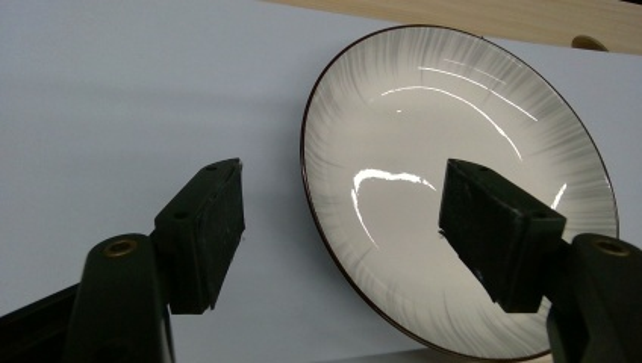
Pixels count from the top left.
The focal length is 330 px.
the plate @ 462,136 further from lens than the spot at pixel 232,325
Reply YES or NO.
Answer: YES
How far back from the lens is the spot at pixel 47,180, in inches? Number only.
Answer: 5.7
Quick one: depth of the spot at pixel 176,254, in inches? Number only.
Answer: 2.8
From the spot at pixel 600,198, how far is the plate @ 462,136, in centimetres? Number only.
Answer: 8.3
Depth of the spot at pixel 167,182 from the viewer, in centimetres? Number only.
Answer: 15.9
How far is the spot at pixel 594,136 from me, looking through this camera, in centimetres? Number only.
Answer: 24.5
